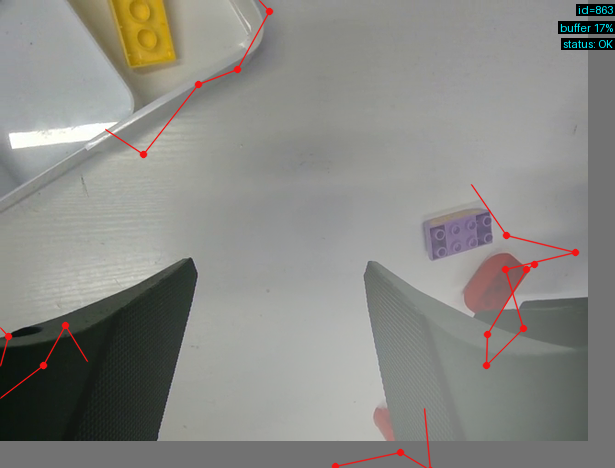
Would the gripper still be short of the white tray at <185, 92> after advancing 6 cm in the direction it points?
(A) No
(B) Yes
B

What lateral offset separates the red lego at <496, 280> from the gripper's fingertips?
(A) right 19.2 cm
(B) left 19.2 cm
A

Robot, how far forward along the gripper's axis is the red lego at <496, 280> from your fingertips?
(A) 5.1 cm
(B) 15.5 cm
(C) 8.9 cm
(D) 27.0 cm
C

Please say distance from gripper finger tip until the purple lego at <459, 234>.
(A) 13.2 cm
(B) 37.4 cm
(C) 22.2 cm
C

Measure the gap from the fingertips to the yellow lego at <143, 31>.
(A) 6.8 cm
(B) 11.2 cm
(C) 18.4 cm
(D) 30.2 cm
C

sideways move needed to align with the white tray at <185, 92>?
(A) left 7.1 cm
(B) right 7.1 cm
A

